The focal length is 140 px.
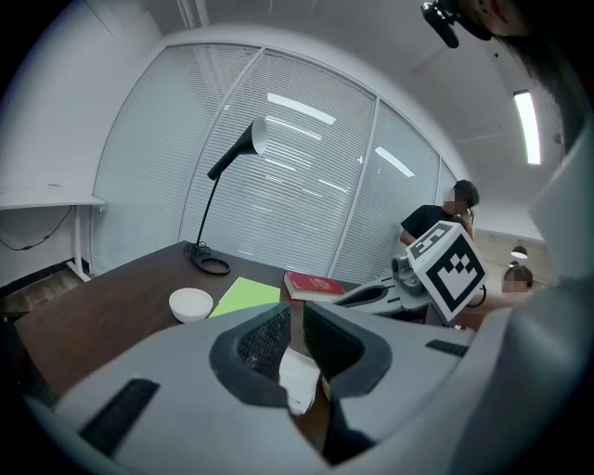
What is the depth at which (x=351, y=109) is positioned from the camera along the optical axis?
2.740ft

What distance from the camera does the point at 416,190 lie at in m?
1.080

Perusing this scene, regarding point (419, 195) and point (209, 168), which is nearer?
point (209, 168)

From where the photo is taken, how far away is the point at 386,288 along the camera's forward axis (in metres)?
0.154

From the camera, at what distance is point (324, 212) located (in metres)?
0.915

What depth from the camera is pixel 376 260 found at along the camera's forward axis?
107.4 centimetres

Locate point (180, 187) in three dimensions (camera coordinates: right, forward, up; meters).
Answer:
(-0.719, 0.695, 0.297)

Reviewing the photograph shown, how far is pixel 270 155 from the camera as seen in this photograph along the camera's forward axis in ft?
2.569

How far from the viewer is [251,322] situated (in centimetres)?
7.0

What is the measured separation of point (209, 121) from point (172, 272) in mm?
911

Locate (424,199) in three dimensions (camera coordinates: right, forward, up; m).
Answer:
(1.315, 1.124, 0.370)

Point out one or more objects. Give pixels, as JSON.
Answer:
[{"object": "tissue", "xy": [299, 376]}]

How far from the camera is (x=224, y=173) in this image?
0.739 m

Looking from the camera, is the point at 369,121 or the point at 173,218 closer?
the point at 173,218

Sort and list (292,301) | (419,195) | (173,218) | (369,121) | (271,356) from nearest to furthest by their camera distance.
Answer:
(271,356) → (292,301) → (173,218) → (369,121) → (419,195)

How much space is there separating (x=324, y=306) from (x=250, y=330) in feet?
0.182

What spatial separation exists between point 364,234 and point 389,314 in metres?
0.993

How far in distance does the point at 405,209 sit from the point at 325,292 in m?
1.116
